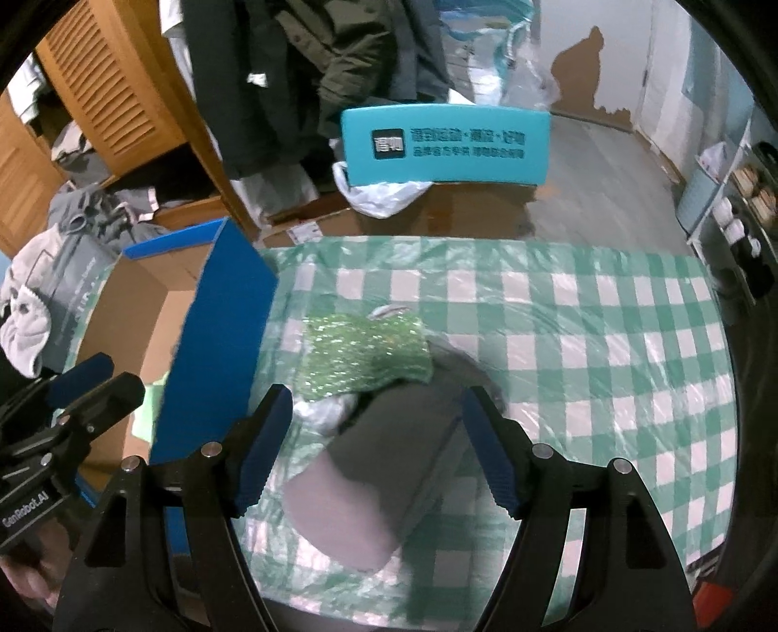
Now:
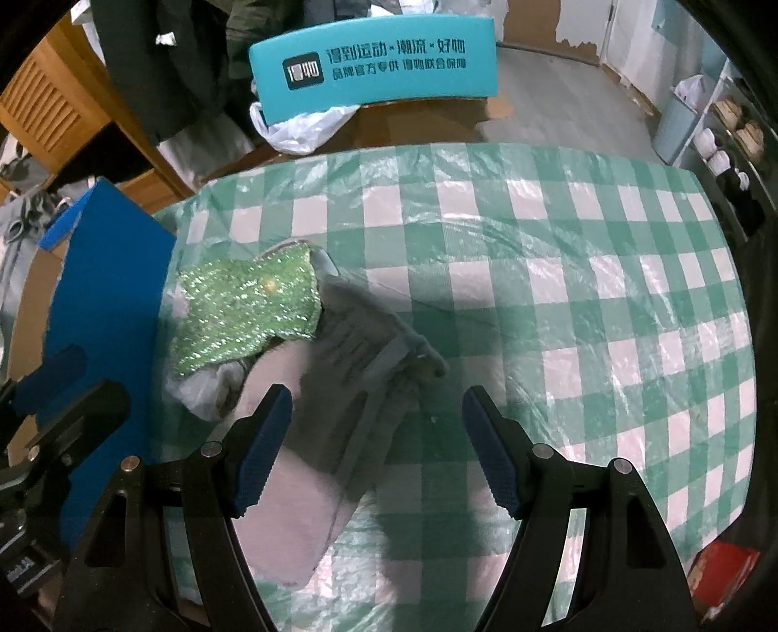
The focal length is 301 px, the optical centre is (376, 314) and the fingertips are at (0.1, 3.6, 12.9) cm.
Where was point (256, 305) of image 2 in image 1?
[382, 354]
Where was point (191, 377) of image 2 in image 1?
[318, 401]
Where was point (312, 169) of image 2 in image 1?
[408, 247]
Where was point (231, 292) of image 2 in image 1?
[360, 342]
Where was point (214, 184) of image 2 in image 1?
[319, 241]
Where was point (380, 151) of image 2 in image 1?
[462, 241]
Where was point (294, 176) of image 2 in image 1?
[393, 250]
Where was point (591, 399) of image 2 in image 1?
[598, 438]
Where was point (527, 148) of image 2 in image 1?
[569, 245]
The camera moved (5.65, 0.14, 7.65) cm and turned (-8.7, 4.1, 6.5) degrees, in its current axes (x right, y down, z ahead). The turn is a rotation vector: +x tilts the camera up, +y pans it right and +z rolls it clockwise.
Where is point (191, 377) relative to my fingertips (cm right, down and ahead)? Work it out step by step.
Match in image 1: (318, 401)
Lens distortion: too large to triangulate
Depth by eye: about 15.4 cm
Right of the camera: about -11.2 cm
Down from the camera: about 3.8 cm
From the fingertips = (right, down, depth) - fingertips = (-11.2, 3.8, 15.4) - (0.1, 3.6, 12.9) = (-11.3, 0.2, 2.5) cm
Would closing now pinch that exact spot? no
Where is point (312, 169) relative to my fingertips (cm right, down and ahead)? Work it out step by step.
Match in image 1: (408, 247)
Lens distortion: too large to triangulate
Depth by eye: about 23.6 cm
Right of the camera: about -5.6 cm
Down from the camera: about -12.6 cm
From the fingertips = (right, down, depth) - fingertips = (-5.6, -12.6, 23.6) - (0.1, 3.6, 12.9) = (-5.7, -16.2, 10.7) cm
Would closing now pinch that exact spot? no
